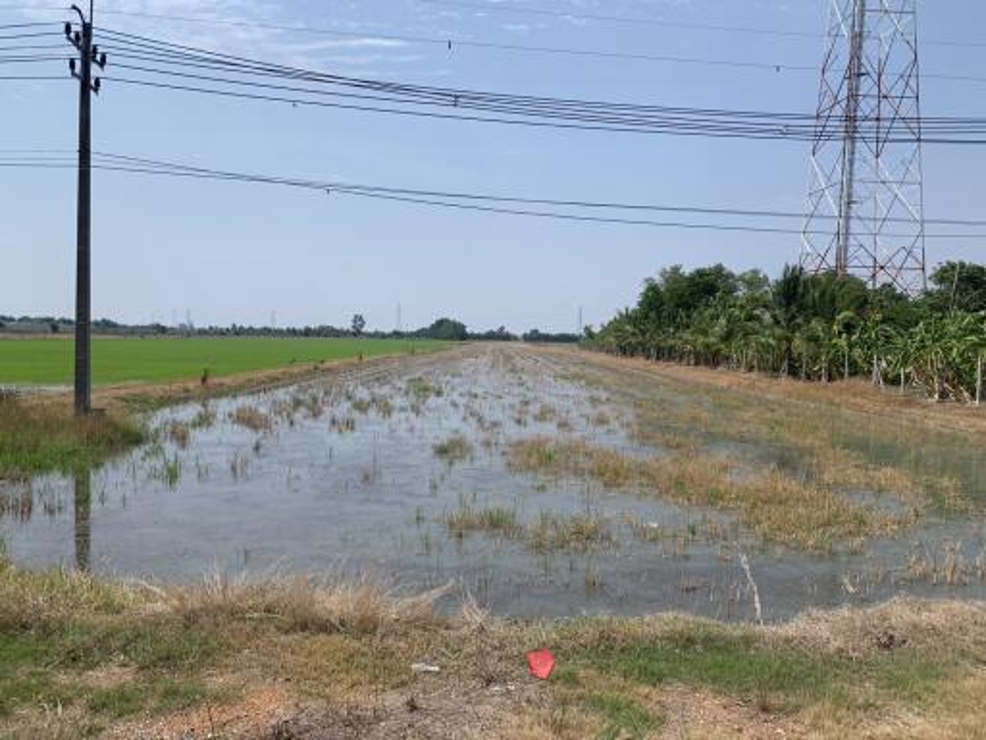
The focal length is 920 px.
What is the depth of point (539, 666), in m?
5.48
